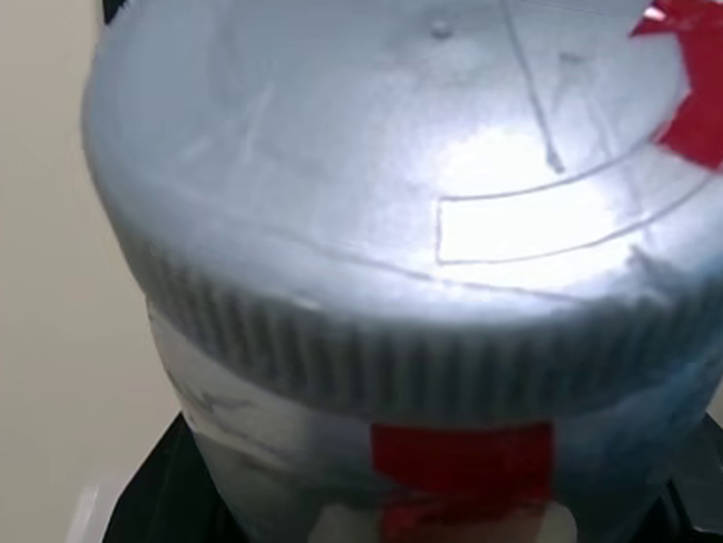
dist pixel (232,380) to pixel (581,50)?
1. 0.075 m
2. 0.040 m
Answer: 2
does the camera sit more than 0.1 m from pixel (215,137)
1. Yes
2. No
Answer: 2
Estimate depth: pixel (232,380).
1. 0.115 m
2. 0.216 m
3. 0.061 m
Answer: 3
